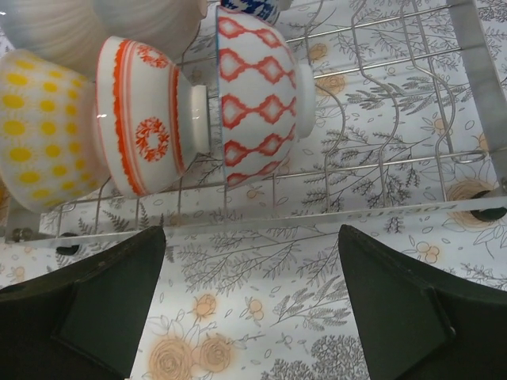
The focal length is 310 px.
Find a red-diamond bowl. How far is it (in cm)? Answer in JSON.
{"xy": [257, 95], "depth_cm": 15.9}
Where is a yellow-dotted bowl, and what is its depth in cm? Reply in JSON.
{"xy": [40, 134], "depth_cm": 19.2}
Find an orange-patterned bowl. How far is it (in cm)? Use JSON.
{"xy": [143, 119], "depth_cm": 18.1}
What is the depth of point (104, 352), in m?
0.090
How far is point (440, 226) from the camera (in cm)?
24.2
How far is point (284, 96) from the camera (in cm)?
16.8
